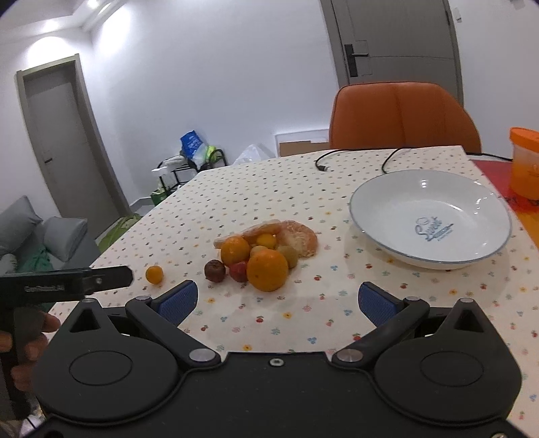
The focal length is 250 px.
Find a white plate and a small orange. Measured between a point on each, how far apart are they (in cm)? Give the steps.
White plate: at (435, 219), depth ~ 27.6 cm
Small orange: at (268, 265), depth ~ 23.8 cm
Offset in the image plane ~ 21.5 cm
Depth offset = 27.6 - 23.8 = 3.8 cm
Total distance = sqrt(offset in the image plane**2 + depth offset**2) = sqrt(21.5**2 + 3.8**2) = 21.8 cm
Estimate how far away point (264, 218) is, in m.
0.382
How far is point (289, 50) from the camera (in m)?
1.417
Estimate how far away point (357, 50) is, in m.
1.283
